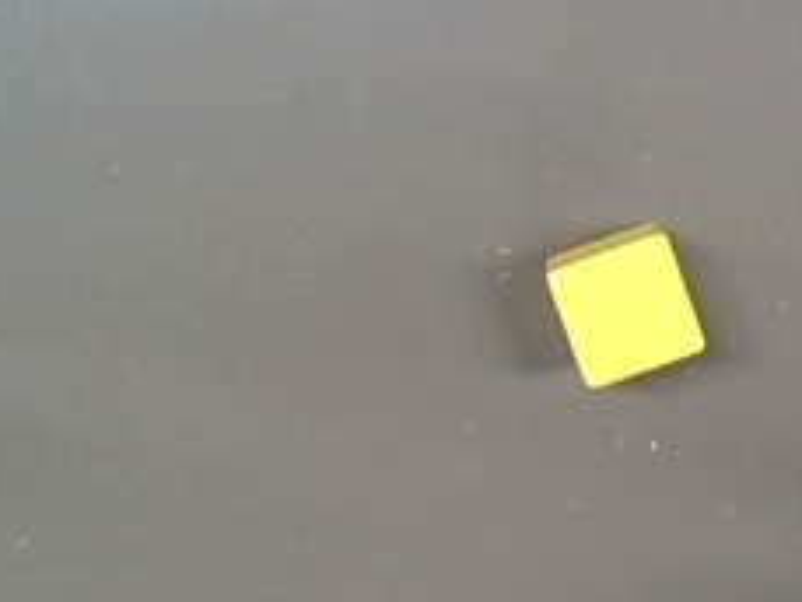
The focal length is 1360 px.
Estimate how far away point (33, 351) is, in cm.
58.2
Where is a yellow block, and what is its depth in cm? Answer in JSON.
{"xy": [621, 288], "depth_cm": 52.4}
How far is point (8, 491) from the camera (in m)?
0.590
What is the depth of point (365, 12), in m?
0.563
